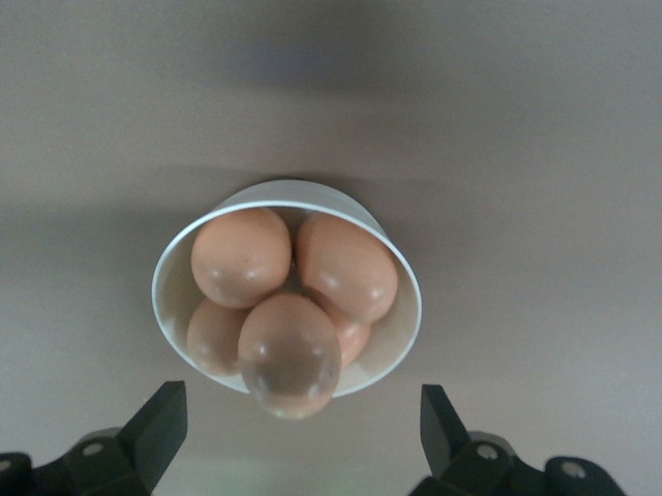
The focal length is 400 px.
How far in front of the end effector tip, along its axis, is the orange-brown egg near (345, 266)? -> 0.6 centimeters
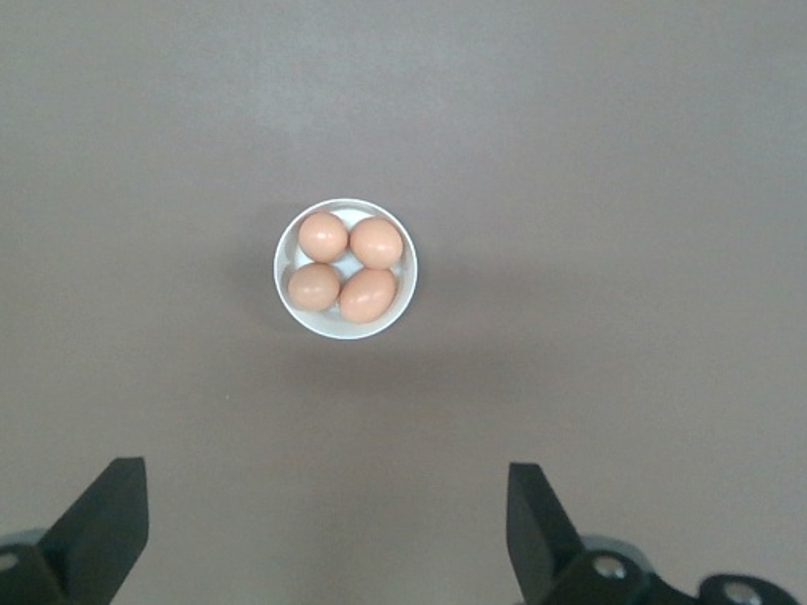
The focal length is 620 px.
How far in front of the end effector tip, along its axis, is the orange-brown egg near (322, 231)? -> 34.6 centimeters
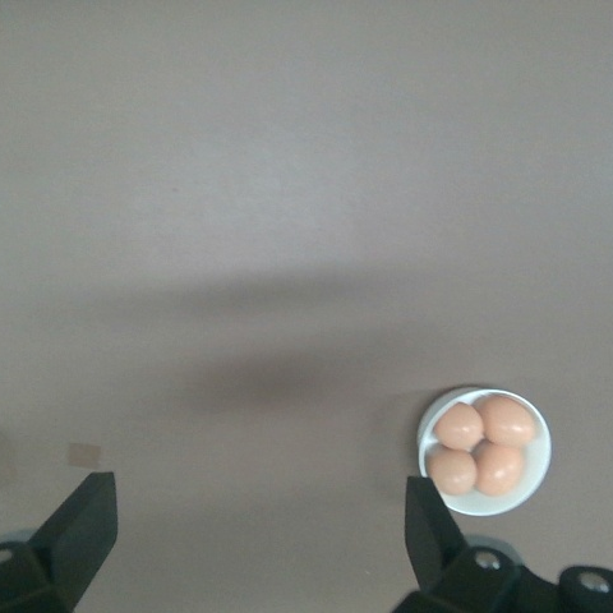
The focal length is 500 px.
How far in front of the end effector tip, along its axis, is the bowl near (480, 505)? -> 27.1 centimeters
